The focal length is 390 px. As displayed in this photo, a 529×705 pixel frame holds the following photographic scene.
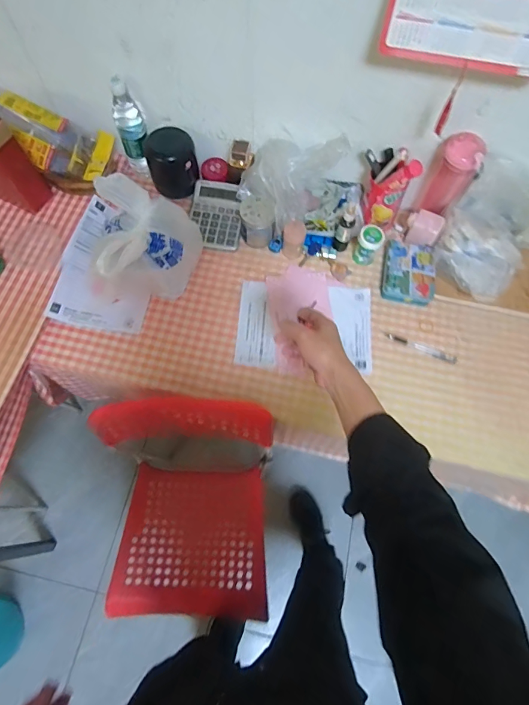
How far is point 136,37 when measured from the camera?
77.5 cm

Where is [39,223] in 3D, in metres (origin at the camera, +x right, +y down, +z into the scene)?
(-0.547, -0.313, 0.945)

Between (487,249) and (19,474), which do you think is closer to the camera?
(487,249)

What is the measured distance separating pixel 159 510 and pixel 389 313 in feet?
2.471

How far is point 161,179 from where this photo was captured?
37.43 inches

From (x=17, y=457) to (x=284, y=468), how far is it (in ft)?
3.246

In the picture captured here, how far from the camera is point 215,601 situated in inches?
36.55

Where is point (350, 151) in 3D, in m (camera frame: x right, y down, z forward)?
(0.197, -0.460, 0.893)

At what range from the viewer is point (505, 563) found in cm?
138.3

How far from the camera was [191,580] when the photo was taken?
37.01 inches

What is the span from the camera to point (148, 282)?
2.913ft

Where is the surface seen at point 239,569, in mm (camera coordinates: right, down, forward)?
(-62, 530, 952)

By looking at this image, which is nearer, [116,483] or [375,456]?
[375,456]

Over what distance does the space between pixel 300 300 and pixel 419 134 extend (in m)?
0.425

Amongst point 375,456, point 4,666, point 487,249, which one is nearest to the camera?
point 375,456

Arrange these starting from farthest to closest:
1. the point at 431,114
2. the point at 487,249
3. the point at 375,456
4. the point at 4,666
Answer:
the point at 4,666 > the point at 487,249 > the point at 431,114 > the point at 375,456

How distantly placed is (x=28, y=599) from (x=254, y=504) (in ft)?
3.050

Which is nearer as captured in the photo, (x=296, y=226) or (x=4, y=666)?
(x=296, y=226)

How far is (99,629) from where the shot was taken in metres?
1.293

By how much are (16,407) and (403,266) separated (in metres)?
0.924

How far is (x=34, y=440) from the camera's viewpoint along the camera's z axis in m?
1.446

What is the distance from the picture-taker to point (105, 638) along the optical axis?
50.38 inches

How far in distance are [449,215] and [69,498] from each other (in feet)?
4.970
